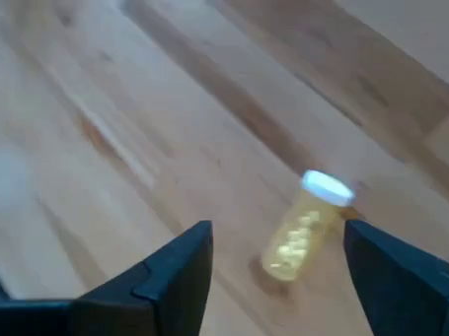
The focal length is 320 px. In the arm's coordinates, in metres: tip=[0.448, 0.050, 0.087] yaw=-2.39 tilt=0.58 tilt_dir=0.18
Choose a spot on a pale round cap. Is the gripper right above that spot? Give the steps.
Pale round cap: pixel (320, 183)
Going straight down, the gripper lands at: (336, 205)
Error right in the picture ≈ -0.010 m
Error up in the picture ≈ 0.012 m
Picture right, in the arm's axes = (cos(yaw), sin(yaw)) = (cos(-2.39), sin(-2.39)) = (-0.731, -0.683)
Picture up, in the arm's axes = (-sin(yaw), cos(yaw)) = (0.683, -0.731)
Move = error right × picture right + error up × picture up = -0.010 × (-0.731, -0.683) + 0.012 × (0.683, -0.731) = (0.016, -0.002) m
Target = tip + move = (0.448, 0.050) + (0.016, -0.002) = (0.464, 0.048) m
Length of the move = √(0.016² + (-0.002)²) = 0.016 m
Lined up (within 0.02 m)? 0.016 < 0.02, so yes
